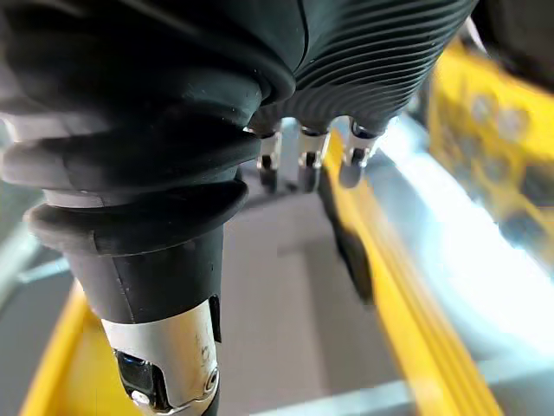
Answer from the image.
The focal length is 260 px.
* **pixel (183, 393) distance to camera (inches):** 3.4
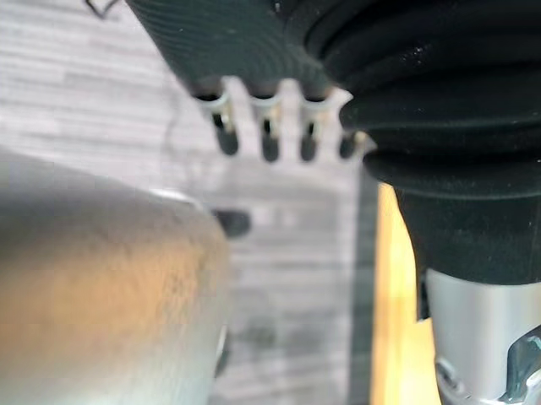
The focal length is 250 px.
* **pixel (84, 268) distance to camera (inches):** 2.7
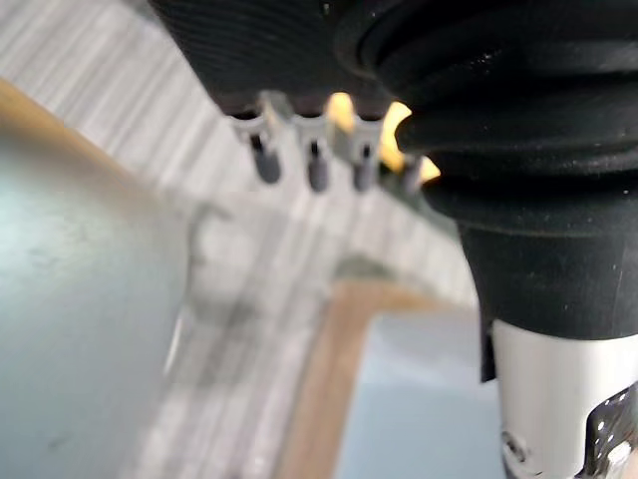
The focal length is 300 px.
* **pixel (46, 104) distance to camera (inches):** 17.2
